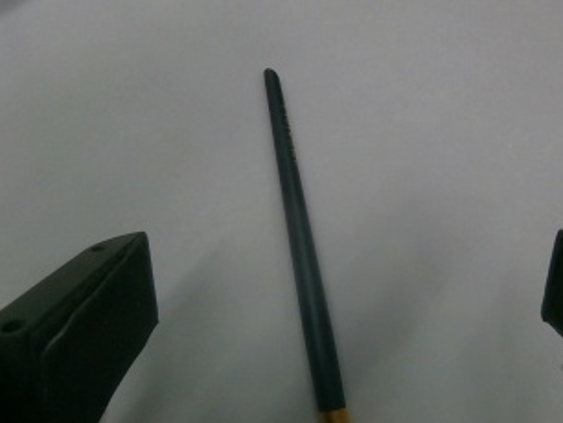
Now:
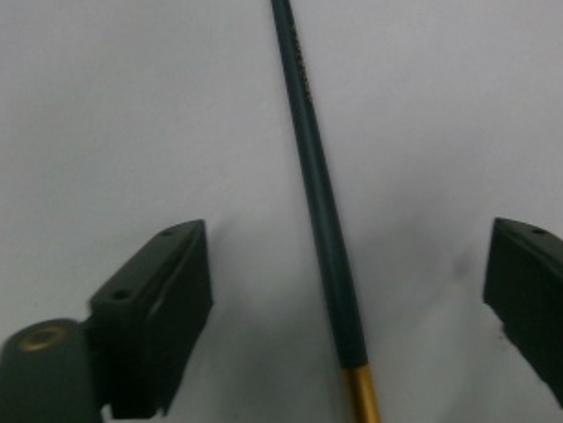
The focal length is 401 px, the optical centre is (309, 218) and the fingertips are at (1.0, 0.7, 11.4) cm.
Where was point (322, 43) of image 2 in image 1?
[310, 121]
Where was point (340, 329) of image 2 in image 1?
[318, 372]
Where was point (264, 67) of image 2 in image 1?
[256, 137]
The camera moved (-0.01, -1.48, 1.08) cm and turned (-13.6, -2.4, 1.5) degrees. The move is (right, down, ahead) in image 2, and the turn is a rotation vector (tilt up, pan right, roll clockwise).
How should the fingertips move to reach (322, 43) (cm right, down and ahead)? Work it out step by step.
In image 1: (310, 121)
Lens distortion: small
Corrected for the turn = (310, 121) rotated by (13.6, 2.4, -1.5) degrees = (324, 12)
Parallax in y = 12 - 43 = -31 px
Pixels from centre = 12 - 218 = -206 px
Depth = (focal length * move down - pixels from centre * move ahead) / parallax = (401 * (-1.48) - (-206) * 1.08) / (-31) = (-593.48 - (-222.48)) / (-31) = -371 / (-31) = 12.0 cm
Right of the camera = (x - centre x) * depth / focal length = (322 - 309) * 12.0 / 401 = 0.4 cm
Down from the camera = (y - centre y) * depth / focal length = (43 - 218) * 12.0 / 401 = -5.2 cm
From the fingertips = (right, down, depth) - fingertips = (0.4, -5.2, 12.0) - (1.0, 0.7, 11.4) = (-0.6, -5.9, 0.6) cm
Between the fingers? no
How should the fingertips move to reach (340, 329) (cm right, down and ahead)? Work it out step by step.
In image 1: (318, 372)
Lens distortion: small
Corrected for the turn = (318, 372) rotated by (13.6, 2.4, -1.5) degrees = (336, 270)
Parallax in y = 270 - 329 = -59 px
Pixels from centre = 270 - 218 = 52 px
Depth = (focal length * move down - pixels from centre * move ahead) / parallax = (401 * (-1.48) - 52 * 1.08) / (-59) = (-593.48 - 56.16) / (-59) = -649.64 / (-59) = 11.0 cm
Right of the camera = (x - centre x) * depth / focal length = (340 - 309) * 11.0 / 401 = 0.9 cm
Down from the camera = (y - centre y) * depth / focal length = (329 - 218) * 11.0 / 401 = 3.0 cm
From the fingertips = (right, down, depth) - fingertips = (0.9, 3.0, 11.0) - (1.0, 0.7, 11.4) = (-0.1, 2.3, -0.4) cm
Between the fingers? no
